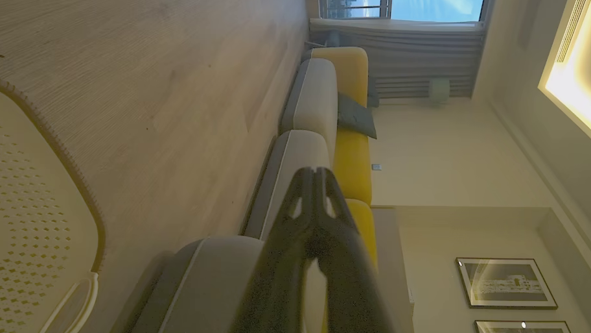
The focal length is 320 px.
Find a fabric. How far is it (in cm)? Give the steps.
Location: (418, 51)
Edge pixels: (397, 20), (397, 97)
Apparent size = 97 - 20 = 77 px
Actual size ≈ 93.4 cm
Depth = focal length · actual size / apparent size = 320 · 93.4 / 77 = 388.2 cm
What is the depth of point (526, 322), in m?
2.177
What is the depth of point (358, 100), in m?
3.251
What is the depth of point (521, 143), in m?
3.352
